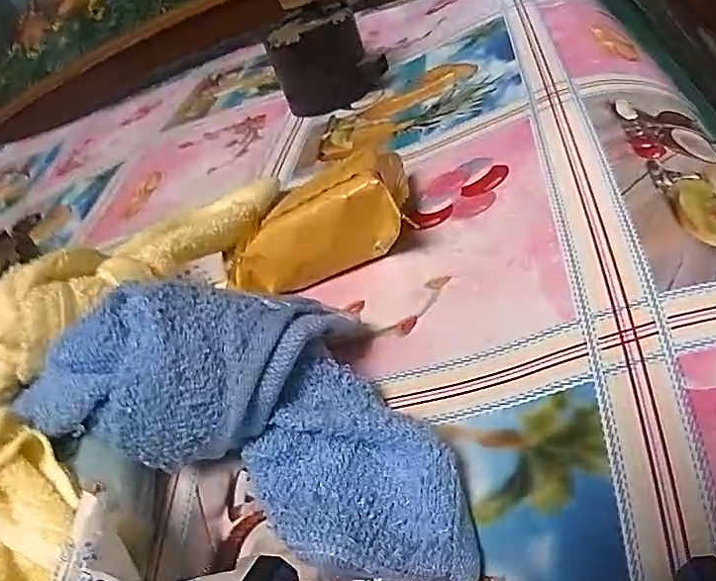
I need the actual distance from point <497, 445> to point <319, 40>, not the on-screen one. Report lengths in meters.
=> 0.279m or so.
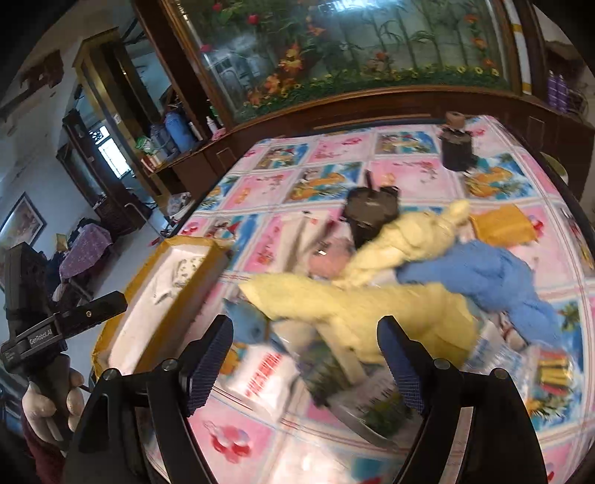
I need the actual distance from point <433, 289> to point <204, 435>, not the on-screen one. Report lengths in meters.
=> 0.260m or so.
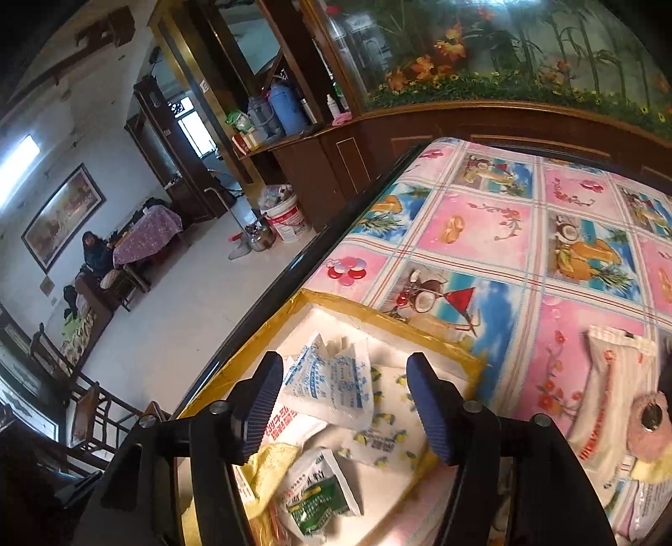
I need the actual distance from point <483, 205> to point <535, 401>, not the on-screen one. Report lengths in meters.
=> 0.255m or so.
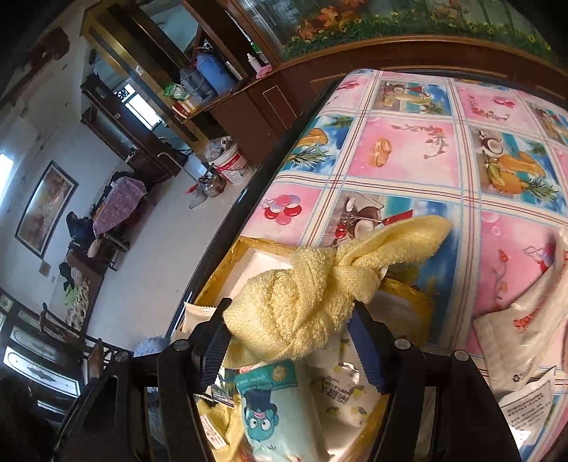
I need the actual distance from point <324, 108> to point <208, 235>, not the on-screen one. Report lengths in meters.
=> 1.564m or so.
